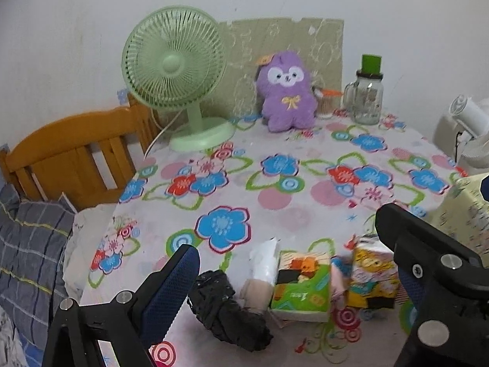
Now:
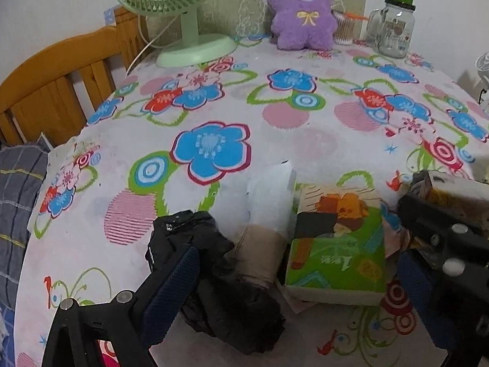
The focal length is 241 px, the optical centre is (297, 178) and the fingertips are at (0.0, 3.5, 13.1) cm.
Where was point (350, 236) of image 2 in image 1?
[307, 282]
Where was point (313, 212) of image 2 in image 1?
[287, 269]
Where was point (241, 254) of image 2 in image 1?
[247, 296]
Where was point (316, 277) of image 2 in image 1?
[287, 304]
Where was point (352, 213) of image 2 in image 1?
[309, 269]
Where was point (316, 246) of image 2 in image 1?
[288, 288]
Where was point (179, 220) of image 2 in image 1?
[204, 278]
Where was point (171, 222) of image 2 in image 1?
[199, 279]
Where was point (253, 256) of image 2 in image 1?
[254, 296]
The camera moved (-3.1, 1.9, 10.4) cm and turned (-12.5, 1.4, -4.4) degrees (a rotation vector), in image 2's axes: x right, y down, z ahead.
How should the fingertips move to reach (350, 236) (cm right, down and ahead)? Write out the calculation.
In image 1: (307, 282)
Lens distortion: small
With the camera's turn undone = (307, 282) rotated by (12.5, -1.4, 4.4) degrees = (295, 224)
Parallax in x = 295 − 350 = -55 px
Pixels from centre = 295 − 297 = -2 px
Depth = (focal length × move right − pixels from centre × move ahead) / parallax = (241 × (-3.1) − (-2) × 10.4) / (-55) = (-747.1 − (-20.8)) / (-55) = -726.3 / (-55) = 13.2 cm
Right of the camera ≈ 3.0 cm
Down from the camera ≈ 3.3 cm
Offset = (right, down, depth) − fingertips = (3.0, 3.3, 13.2) − (0.0, 3.5, 13.1) = (3.0, -0.2, 0.1) cm
Between the fingers? maybe
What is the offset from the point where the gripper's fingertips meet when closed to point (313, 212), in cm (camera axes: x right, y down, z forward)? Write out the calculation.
In image 1: (287, 269)
Lens distortion: small
With the camera's turn undone = (287, 269) rotated by (12.5, -1.4, 4.4) degrees = (277, 212)
Parallax in x = 277 − 313 = -36 px
Pixels from centre = 277 − 297 = -20 px
Depth = (focal length × move right − pixels from centre × move ahead) / parallax = (241 × (-3.1) − (-20) × 10.4) / (-36) = (-747.1 − (-208)) / (-36) = -539.1 / (-36) = 15.0 cm
Right of the camera = (x − centre x) × depth / focal length = (313 − 297) × 15.0 / 241 = 1.0 cm
Down from the camera = (y − centre y) × depth / focal length = (212 − 178) × 15.0 / 241 = 2.1 cm
Offset = (right, down, depth) − fingertips = (1.0, 2.1, 15.0) − (0.0, 3.5, 13.1) = (1.0, -1.4, 1.9) cm
Between the fingers? no
